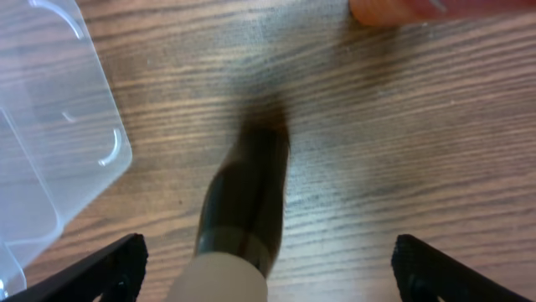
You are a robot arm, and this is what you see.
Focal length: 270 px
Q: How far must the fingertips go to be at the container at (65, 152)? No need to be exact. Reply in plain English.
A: I estimate 0.17 m.
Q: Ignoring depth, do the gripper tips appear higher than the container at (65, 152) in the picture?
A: No.
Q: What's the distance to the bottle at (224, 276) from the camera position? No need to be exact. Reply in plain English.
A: The camera is 0.07 m from the bottle at (224, 276).
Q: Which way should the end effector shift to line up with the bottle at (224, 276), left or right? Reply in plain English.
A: Hmm, left.
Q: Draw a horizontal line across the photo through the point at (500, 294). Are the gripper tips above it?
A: Yes.
